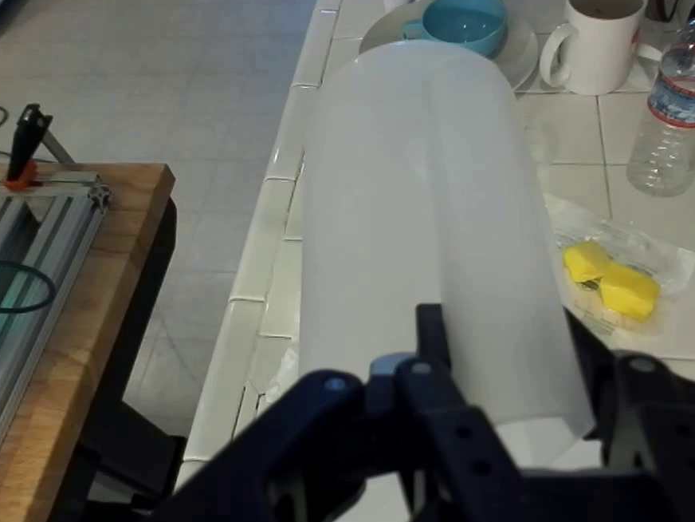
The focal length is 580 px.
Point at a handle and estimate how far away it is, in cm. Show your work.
Location: (554, 58)
Opposite edges: (551, 86), (562, 24)
Span in the image = √((562 - 551)² + (86 - 24)²) = 63 px
Real span ≈ 6.8 cm
Distance from the camera = focal length × real span / span in the image = 580 × 6.8 / 63 = 62.6 cm
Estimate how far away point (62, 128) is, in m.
2.279
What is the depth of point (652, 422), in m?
0.098
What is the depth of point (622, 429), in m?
0.108
